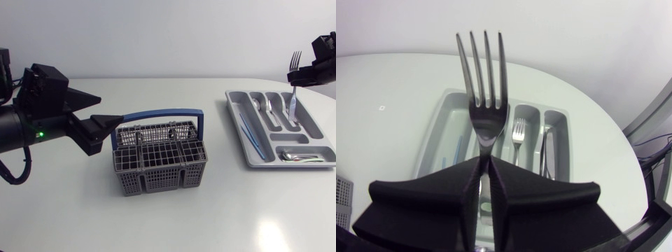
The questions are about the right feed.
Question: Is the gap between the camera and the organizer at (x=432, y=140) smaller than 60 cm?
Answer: yes

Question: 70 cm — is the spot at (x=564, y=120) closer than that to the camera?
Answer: yes

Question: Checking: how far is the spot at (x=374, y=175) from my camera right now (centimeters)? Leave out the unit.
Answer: 25.1

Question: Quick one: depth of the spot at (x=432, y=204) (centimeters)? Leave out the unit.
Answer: 3.8

